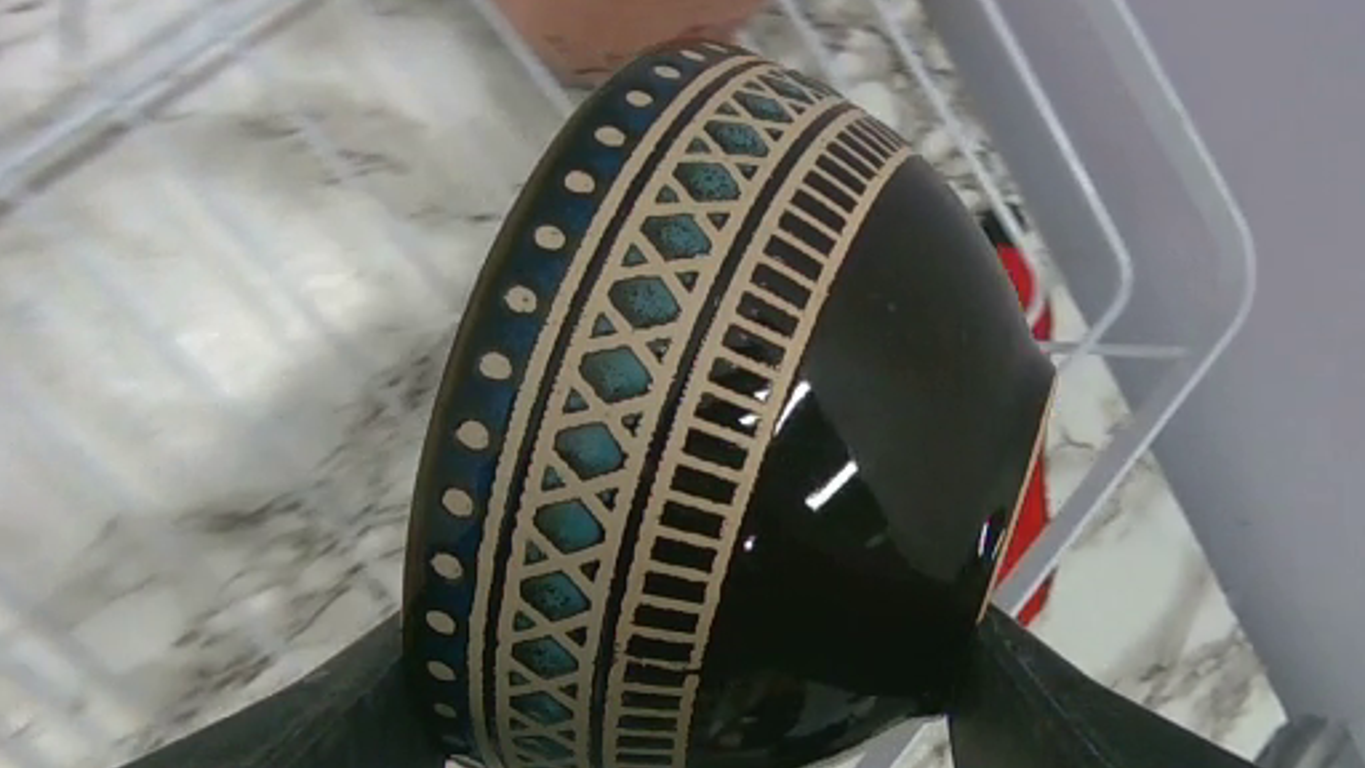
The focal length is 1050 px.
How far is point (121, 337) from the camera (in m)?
0.256
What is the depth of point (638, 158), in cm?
11.1
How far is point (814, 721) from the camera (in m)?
0.122
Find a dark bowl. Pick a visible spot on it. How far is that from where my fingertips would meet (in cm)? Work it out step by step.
Where the fingertips would meet: pixel (705, 627), depth ≈ 14.9 cm
Dark bowl: pixel (745, 404), depth ≈ 10.5 cm
Ahead = object depth − fingertip depth = 10.5 − 14.9 = -4.4 cm
Right of the fingertips ≈ 0.6 cm
Down from the fingertips ≈ -2.8 cm
Distance = √(ahead² + right² + down²) = √((-4.4)² + 0.6² + (-2.8)²) = 5.2 cm
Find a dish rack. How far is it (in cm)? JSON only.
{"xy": [211, 156], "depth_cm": 26.4}
